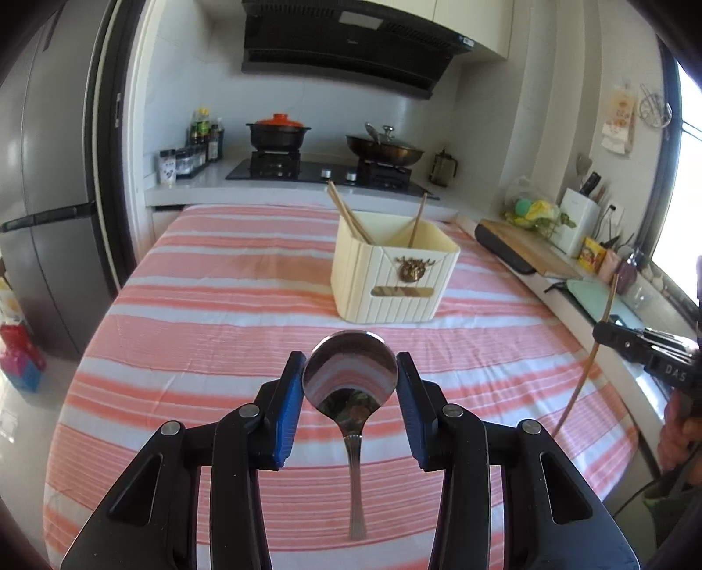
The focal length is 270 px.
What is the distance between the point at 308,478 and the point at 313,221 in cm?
59.2

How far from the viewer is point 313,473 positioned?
0.668 ft

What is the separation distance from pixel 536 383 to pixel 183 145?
1.30 m

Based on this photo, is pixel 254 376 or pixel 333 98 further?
pixel 333 98

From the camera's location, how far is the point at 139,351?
26.1 cm

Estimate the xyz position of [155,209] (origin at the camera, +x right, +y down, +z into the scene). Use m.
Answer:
(-0.591, -0.246, 0.648)

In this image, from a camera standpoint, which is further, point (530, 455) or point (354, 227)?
point (354, 227)

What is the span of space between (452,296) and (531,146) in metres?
0.91

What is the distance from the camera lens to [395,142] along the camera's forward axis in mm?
897

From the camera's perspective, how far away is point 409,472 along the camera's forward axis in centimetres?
21.5

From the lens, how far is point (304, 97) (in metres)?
1.01

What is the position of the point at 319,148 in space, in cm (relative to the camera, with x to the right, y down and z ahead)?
(-14.1, -68.1, 117.1)

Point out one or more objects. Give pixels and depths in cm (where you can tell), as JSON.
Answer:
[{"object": "red-and-white striped cloth", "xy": [220, 307], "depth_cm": 35.8}, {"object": "steel spoon", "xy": [350, 379]}]

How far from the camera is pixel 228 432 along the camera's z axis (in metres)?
0.06

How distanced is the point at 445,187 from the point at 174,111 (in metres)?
1.27

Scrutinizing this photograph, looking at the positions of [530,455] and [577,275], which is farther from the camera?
[577,275]

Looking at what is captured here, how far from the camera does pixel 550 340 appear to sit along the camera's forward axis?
42.1cm

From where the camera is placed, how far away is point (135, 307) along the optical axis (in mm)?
315
